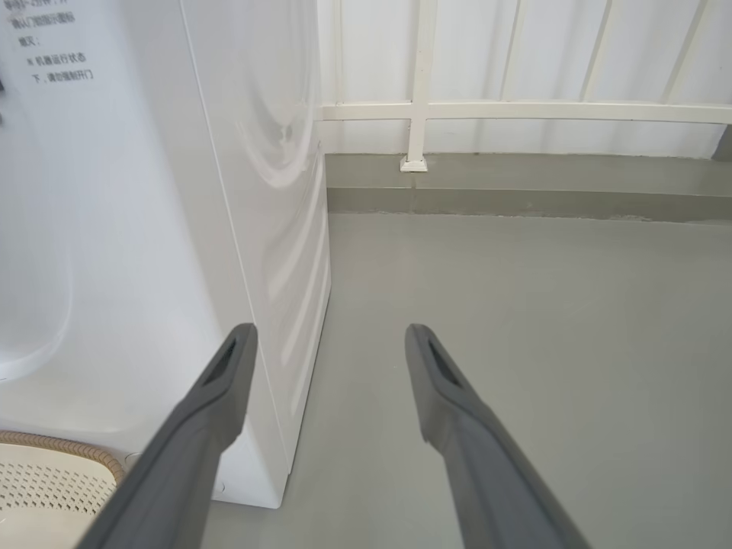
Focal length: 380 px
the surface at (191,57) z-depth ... 0.183 meters.
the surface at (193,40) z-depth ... 0.183 meters.
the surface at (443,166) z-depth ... 1.172 meters.
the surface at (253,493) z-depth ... 0.388 meters.
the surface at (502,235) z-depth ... 0.988 meters.
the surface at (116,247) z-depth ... 0.196 meters.
